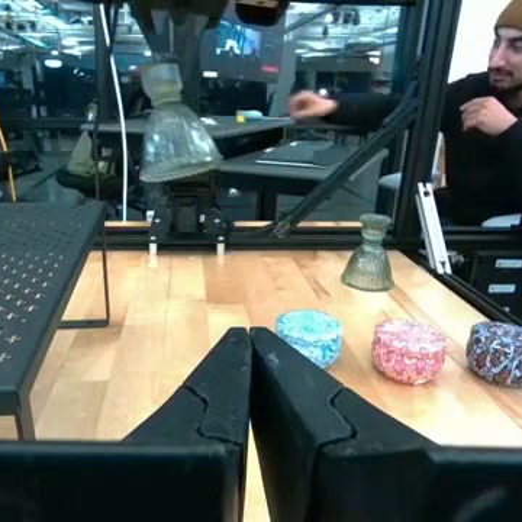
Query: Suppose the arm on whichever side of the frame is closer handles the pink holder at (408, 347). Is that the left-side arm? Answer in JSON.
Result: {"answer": "no"}
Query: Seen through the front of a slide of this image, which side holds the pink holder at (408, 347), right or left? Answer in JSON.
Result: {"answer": "right"}
